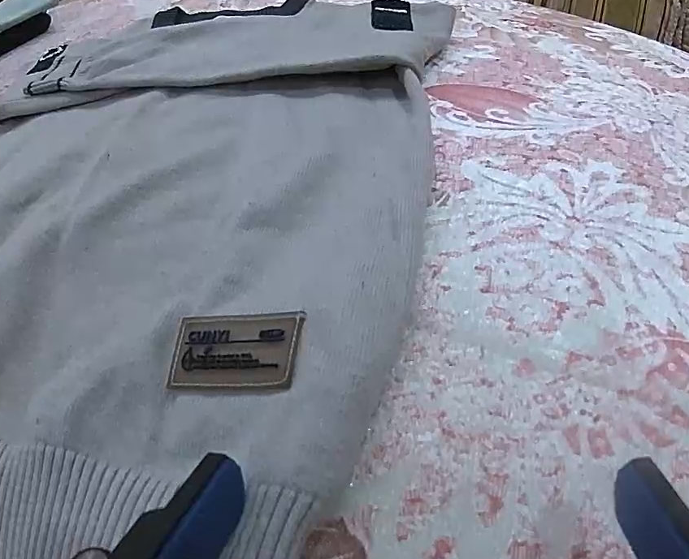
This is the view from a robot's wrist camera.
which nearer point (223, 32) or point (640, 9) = point (223, 32)
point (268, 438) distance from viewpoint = 126 millimeters
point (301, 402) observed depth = 131 millimeters
